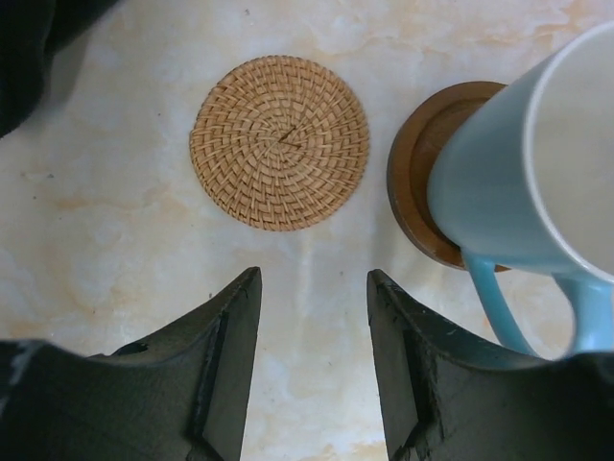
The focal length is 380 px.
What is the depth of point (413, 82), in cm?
22.0
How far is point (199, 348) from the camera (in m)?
0.074
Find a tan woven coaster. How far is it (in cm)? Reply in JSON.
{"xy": [280, 134], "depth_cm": 20.7}
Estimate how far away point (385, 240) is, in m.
0.216
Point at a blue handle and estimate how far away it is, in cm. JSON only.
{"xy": [589, 293], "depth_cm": 11.6}
